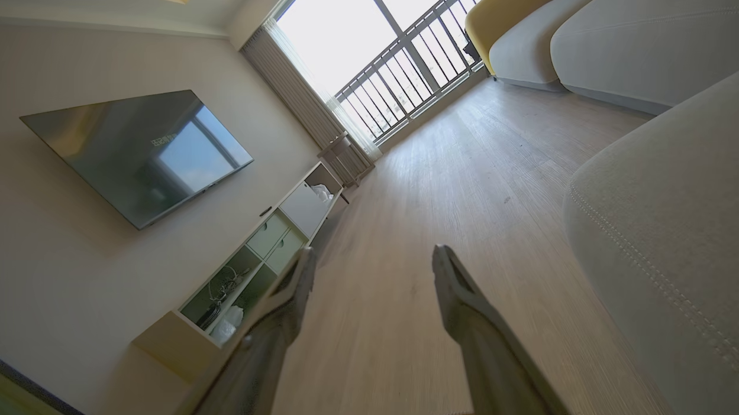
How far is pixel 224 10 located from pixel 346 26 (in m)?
1.265

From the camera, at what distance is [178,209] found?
1717 mm

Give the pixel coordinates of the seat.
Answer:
[673, 232]

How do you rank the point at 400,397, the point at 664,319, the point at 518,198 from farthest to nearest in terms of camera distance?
the point at 518,198 → the point at 400,397 → the point at 664,319

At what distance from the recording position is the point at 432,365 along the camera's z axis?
2.491ft

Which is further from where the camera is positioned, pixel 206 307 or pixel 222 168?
pixel 222 168

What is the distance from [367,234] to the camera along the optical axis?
1.835 meters

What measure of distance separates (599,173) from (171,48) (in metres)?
3.191

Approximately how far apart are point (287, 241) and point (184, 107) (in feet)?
4.147

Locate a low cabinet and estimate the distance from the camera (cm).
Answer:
(259, 255), 160.5 cm

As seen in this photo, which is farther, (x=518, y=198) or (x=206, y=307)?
(x=206, y=307)

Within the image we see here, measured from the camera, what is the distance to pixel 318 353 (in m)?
1.172

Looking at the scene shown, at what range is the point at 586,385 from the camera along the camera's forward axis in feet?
1.664

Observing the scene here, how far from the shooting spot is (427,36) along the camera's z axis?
3.114 meters

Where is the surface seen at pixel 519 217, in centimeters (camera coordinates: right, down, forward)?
(51.2, 3.6, 98.9)

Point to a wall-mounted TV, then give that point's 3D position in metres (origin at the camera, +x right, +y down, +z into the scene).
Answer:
(135,152), at (-1.305, -0.308, 1.606)

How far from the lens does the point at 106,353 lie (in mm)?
1146

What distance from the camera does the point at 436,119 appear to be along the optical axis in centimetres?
312.8

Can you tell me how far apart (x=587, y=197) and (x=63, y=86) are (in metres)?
2.439

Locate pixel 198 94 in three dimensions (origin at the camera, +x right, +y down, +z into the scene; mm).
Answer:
(-1418, -937, 2408)
